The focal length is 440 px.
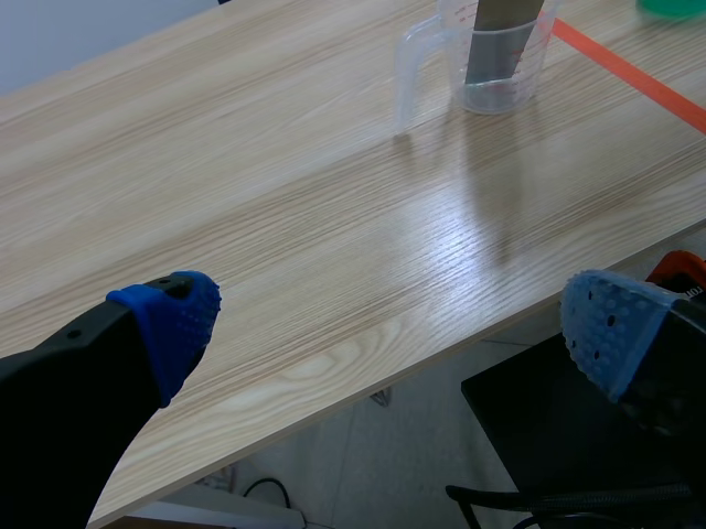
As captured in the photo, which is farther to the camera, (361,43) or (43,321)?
(361,43)

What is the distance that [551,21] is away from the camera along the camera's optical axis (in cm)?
31.6

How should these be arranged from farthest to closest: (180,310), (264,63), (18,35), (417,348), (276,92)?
(18,35) → (264,63) → (276,92) → (417,348) → (180,310)

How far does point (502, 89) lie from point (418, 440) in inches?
31.07

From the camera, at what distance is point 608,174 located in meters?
0.325

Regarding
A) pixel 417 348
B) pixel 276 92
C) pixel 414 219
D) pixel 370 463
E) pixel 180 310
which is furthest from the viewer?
pixel 370 463

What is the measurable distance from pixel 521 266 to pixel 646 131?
164mm

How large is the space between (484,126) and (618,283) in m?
0.319

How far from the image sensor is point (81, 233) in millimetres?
405

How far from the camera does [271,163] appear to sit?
405 millimetres

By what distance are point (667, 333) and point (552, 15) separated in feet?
1.035

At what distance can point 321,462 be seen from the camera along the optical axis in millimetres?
965

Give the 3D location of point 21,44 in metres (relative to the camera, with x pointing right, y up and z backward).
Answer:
(-0.484, 0.331, -0.621)

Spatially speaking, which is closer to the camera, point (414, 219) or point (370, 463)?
point (414, 219)

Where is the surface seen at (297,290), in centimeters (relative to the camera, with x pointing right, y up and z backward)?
(-4.4, -1.3, -32.3)

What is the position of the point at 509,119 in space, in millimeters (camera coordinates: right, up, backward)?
(133, 134, -376)

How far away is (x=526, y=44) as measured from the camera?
1.041 feet

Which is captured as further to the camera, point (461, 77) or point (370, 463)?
point (370, 463)

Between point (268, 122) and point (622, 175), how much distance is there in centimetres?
32.2

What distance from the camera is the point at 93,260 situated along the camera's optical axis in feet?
1.253

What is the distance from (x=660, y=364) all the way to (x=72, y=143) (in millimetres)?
582

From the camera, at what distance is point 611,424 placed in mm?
438

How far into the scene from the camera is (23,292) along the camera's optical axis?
0.377 m
